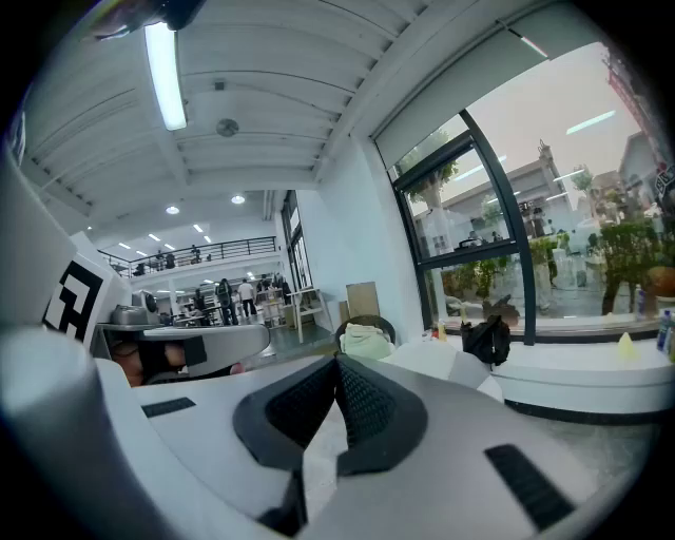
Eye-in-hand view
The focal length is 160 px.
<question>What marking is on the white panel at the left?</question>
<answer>It has a black-and-white square marker pattern.</answer>
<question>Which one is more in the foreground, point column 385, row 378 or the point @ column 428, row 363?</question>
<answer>point column 385, row 378</answer>
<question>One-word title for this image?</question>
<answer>Workspace</answer>
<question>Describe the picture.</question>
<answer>A fisheye view past a gripper's dark-tipped jaws shows a bright white indoor space with large windows, a balcony and people in the background.</answer>
